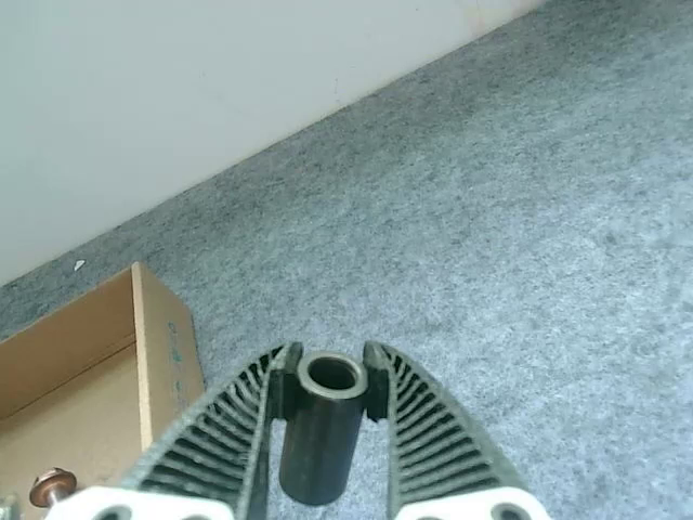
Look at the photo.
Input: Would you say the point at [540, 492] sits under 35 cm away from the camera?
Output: Yes.
